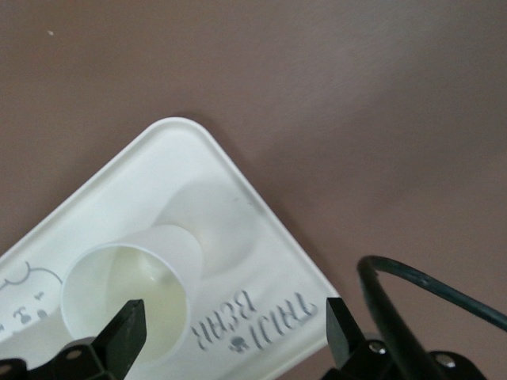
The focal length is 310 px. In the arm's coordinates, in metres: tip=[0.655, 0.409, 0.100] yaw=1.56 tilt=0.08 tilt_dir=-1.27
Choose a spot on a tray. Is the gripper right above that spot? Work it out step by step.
Tray: at (259, 310)
Going straight down, the gripper lands at: (248, 249)
Error right in the picture ≈ 0.009 m
Error up in the picture ≈ -0.054 m
Picture right, in the arm's axes = (cos(yaw), sin(yaw)) = (cos(1.56), sin(1.56)) = (0.011, 1.000)
Picture up, in the arm's axes = (-sin(yaw), cos(yaw)) = (-1.000, 0.011)
Move = error right × picture right + error up × picture up = 0.009 × (0.011, 1.000) + (-0.054) × (-1.000, 0.011) = (0.054, 0.008) m
Target = tip + move = (0.655, 0.409) + (0.054, 0.008) = (0.709, 0.417) m
Distance to move = √(0.054² + 0.008²) = 0.055 m
Lined up (within 0.02 m)? 0.055 ≥ 0.02, so no
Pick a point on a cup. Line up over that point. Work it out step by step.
Cup: at (154, 265)
Going straight down, the gripper lands at: (248, 249)
Error right in the picture ≈ -0.076 m
Error up in the picture ≈ -0.011 m
Picture right, in the arm's axes = (cos(yaw), sin(yaw)) = (cos(1.56), sin(1.56)) = (0.011, 1.000)
Picture up, in the arm's axes = (-sin(yaw), cos(yaw)) = (-1.000, 0.011)
Move = error right × picture right + error up × picture up = -0.076 × (0.011, 1.000) + (-0.011) × (-1.000, 0.011) = (0.010, -0.076) m
Target = tip + move = (0.655, 0.409) + (0.010, -0.076) = (0.665, 0.333) m
Distance to move = √(0.010² + (-0.076)²) = 0.077 m
Already lined up (within 0.02 m)? 0.077 ≥ 0.02, so no
